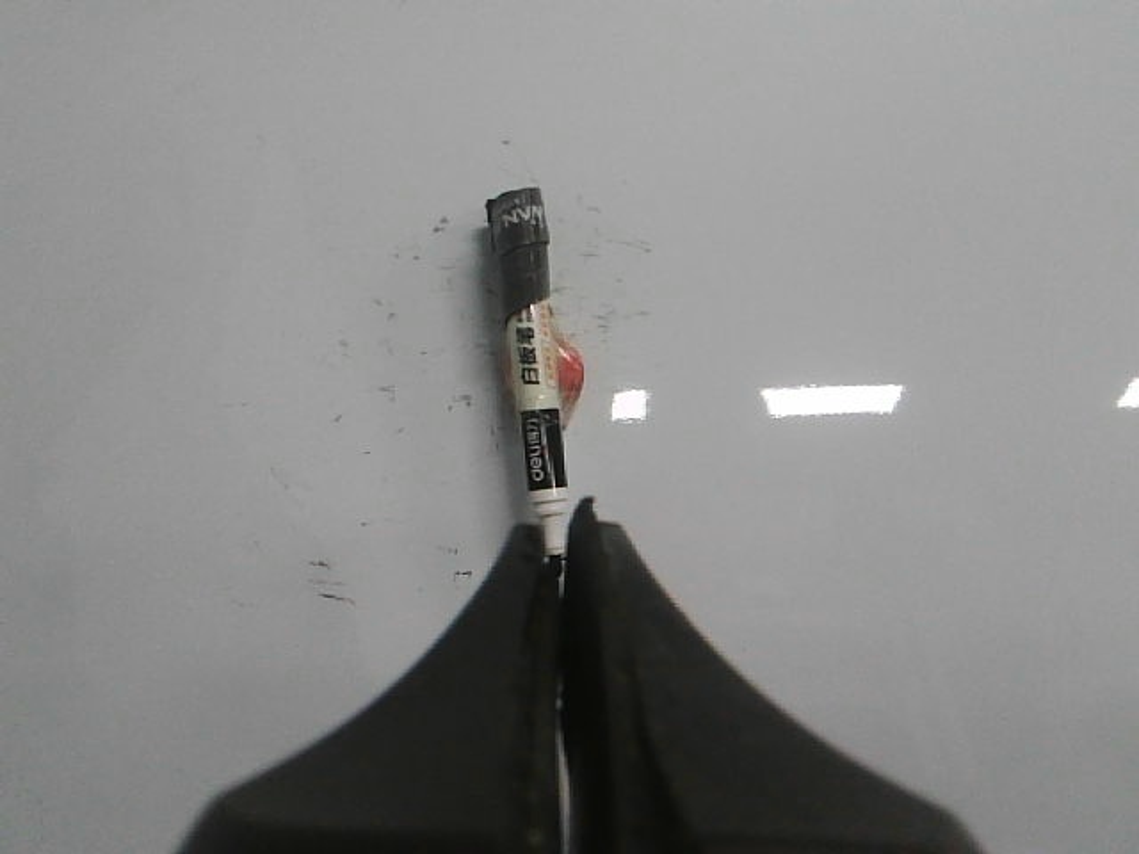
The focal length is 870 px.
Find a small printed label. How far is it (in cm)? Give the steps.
Pixel: (540, 422)
Opposite edges: (539, 410), (547, 488)
Apparent size = √((547 − 539)² + (488 − 410)²) = 78 px
True size ≈ 2.7 cm
Distance = focal length × true size / apparent size = 870 × 2.7 / 78 = 30.1 cm
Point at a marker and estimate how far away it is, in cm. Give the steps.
Pixel: (516, 214)
Opposite edges: (512, 381), (558, 375)
Apparent size = √((558 − 512)² + (381 − 375)²) = 46 px
True size ≈ 1.6 cm
Distance = focal length × true size / apparent size = 870 × 1.6 / 46 = 30.3 cm
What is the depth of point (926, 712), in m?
0.316
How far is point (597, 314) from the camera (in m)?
0.332
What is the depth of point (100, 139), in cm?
33.5
